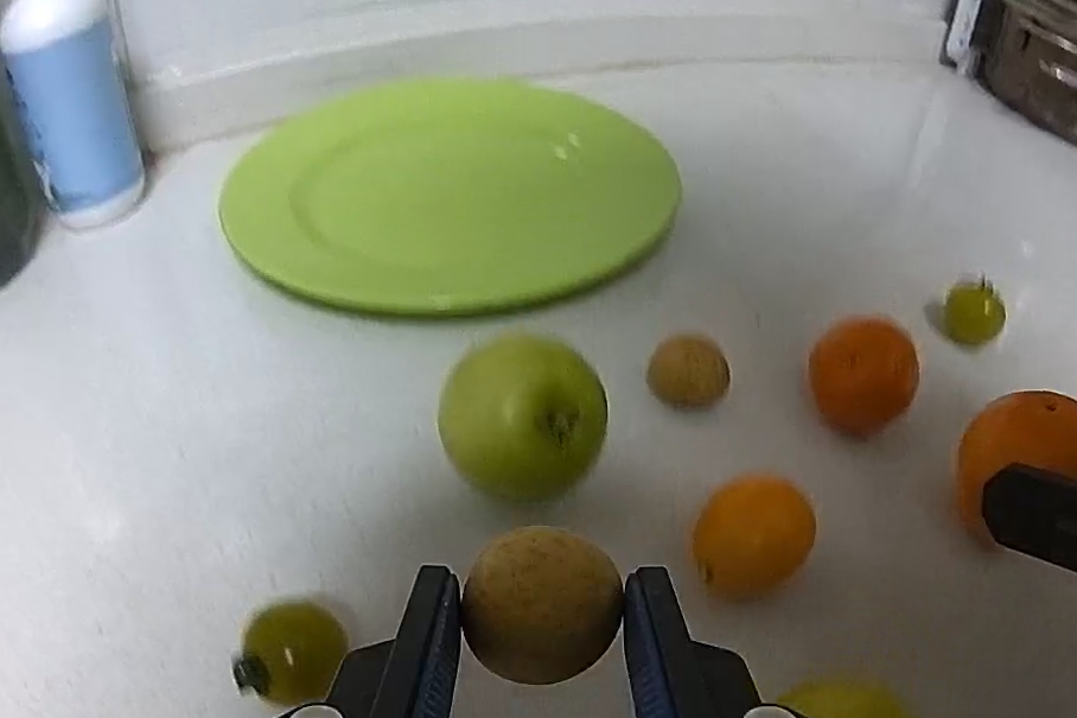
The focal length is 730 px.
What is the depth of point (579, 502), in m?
0.228
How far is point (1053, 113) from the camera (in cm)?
50.1
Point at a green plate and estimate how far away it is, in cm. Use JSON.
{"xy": [420, 194], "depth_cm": 34.7}
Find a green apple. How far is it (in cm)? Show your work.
Location: (520, 413)
Edges: (440, 401), (605, 434)
Apparent size = sqrt((605 - 440)^2 + (434 - 401)^2) = 168 px
Real size: about 4.9 cm
Depth = focal length * real size / apparent size = 730 * 4.9 / 168 = 21.3 cm
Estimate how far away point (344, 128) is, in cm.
38.0
